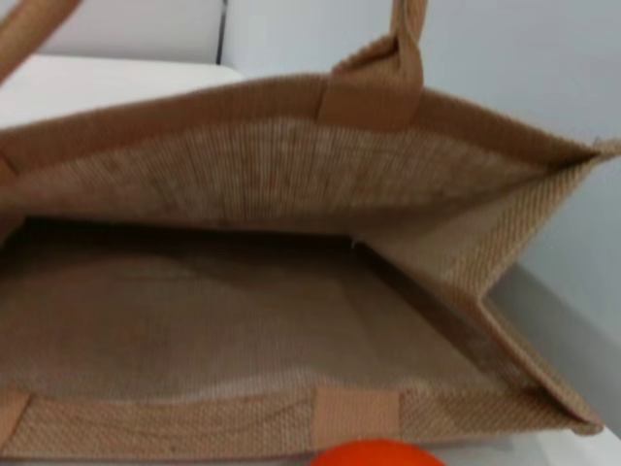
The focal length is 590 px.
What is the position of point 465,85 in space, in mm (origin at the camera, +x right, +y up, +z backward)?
(113, 113, -450)

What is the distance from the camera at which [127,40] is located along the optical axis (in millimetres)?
781

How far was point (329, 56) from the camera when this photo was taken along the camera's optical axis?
24.14 inches

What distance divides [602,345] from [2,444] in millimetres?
312

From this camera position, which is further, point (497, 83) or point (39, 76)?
point (39, 76)

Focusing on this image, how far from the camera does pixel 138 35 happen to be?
0.78 metres

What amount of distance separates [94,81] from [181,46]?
0.18 m

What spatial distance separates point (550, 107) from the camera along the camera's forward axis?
0.38 metres

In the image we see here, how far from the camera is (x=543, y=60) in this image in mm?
385

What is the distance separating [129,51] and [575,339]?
2.177ft

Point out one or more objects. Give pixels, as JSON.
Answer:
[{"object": "orange", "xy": [374, 452]}]

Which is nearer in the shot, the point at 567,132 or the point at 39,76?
the point at 567,132

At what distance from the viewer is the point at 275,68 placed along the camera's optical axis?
72.2 centimetres

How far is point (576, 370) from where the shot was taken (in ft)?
1.20

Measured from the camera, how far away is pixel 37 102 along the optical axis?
0.58 m

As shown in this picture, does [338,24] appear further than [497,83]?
Yes

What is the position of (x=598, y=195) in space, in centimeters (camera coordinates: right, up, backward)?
(16.8, 2.3, -35.4)
